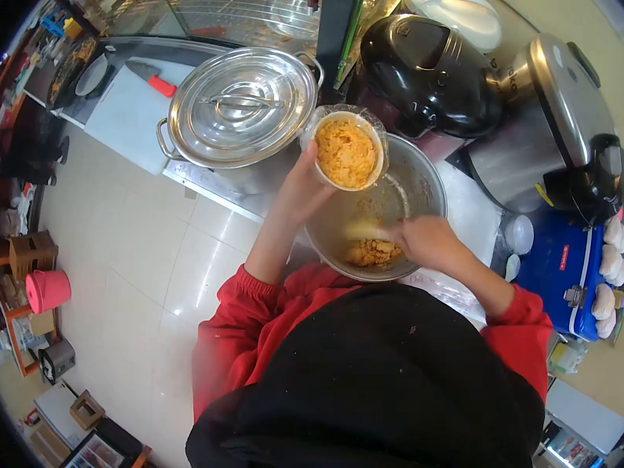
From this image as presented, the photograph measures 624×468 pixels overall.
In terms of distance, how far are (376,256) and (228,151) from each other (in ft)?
1.061

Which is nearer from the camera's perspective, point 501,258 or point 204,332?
point 204,332

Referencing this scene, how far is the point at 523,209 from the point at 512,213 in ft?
0.118

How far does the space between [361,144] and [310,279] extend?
24.9 cm

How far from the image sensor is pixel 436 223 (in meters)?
0.301

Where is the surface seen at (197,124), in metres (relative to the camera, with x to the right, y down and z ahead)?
(-0.170, -0.159, 0.299)

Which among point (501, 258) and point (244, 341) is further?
point (501, 258)

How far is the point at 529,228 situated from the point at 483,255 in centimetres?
17.9

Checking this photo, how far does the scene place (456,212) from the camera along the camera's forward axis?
1.651 ft

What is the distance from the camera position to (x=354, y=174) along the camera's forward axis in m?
0.282

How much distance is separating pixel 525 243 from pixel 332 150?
0.580 m

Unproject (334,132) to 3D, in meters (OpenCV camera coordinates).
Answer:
(0.027, -0.125, 0.278)

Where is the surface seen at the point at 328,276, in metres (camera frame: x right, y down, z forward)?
(0.029, 0.074, 0.412)

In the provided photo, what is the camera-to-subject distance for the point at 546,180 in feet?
0.861

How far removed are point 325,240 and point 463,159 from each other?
1.296 feet

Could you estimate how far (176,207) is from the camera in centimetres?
123.6

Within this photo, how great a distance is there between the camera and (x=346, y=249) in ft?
1.432

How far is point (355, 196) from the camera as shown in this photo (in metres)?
0.483

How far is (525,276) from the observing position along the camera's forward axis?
45.7 cm

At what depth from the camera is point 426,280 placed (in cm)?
46.6
